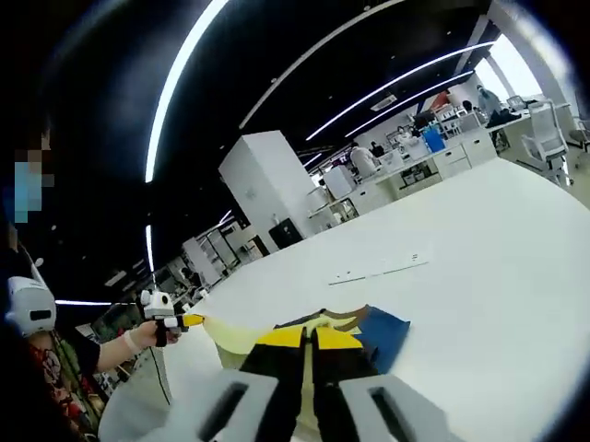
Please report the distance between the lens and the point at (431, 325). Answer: 21.6 cm
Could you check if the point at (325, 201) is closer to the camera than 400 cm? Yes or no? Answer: Yes
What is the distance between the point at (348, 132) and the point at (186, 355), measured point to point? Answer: 658.1 cm
